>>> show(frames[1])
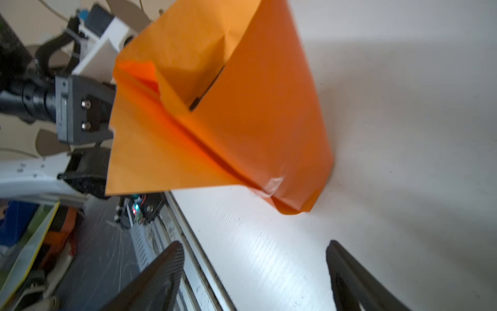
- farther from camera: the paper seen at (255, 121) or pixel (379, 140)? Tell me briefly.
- I think pixel (379, 140).
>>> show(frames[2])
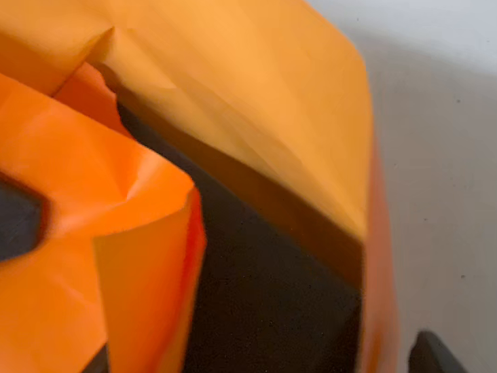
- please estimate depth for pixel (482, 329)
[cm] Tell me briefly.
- About 22.1 centimeters.
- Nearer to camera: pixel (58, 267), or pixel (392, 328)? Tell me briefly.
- Closer: pixel (392, 328)
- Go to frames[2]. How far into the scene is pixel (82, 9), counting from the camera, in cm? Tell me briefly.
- That's 12.9 centimeters.
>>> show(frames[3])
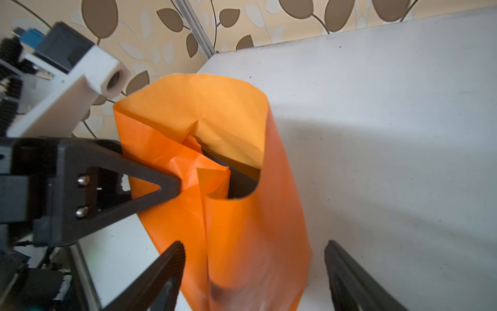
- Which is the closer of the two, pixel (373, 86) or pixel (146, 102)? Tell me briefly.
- Going with pixel (146, 102).
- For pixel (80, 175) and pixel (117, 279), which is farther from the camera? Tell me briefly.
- The farther one is pixel (117, 279).
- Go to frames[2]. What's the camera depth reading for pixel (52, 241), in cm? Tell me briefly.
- Estimated at 13.1 centimeters.
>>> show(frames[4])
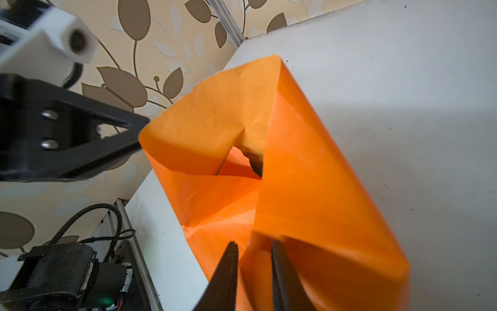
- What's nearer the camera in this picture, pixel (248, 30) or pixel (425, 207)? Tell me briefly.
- Pixel (425, 207) sits closer.
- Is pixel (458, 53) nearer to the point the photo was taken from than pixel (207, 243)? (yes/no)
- No.
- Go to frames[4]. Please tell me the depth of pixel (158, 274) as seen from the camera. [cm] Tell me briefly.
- 32.1 centimeters from the camera.
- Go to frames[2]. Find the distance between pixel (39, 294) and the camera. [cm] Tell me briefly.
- It's about 13.2 centimeters away.
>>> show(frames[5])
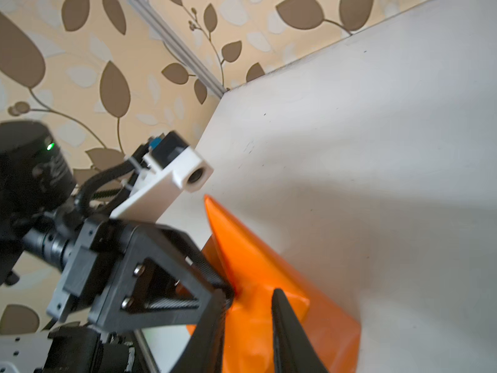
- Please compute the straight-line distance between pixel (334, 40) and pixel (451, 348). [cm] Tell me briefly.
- They're about 56.2 centimeters apart.
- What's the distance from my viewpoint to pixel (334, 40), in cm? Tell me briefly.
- About 49.8 centimeters from the camera.
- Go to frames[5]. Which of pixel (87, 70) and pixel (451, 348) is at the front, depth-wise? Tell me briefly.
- It looks like pixel (451, 348) is nearer.
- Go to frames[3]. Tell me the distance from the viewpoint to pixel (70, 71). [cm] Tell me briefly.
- 13.5 centimeters.
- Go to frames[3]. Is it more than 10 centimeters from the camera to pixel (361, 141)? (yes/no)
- Yes.
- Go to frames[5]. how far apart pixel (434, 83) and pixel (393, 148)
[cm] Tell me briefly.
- I get 10.1 centimeters.
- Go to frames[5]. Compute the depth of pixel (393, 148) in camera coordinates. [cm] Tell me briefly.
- Close to 27.5 centimeters.
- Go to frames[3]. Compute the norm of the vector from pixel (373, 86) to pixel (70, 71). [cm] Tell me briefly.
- Close to 39.8 centimeters.
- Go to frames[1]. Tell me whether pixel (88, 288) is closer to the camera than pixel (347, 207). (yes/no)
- No.
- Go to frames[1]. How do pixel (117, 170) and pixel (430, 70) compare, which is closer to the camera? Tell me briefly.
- The nearer one is pixel (117, 170).
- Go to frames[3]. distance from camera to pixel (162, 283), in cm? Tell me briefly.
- Looks like 7.5 centimeters.
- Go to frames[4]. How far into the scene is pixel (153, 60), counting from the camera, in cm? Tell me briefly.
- 56.9 centimeters.
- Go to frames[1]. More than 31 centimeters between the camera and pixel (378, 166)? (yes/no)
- No.
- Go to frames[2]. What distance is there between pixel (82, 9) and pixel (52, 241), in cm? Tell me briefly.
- 6.1 centimeters or so.
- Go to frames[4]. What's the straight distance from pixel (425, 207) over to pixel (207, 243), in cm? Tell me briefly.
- About 21.1 centimeters, straight-line.
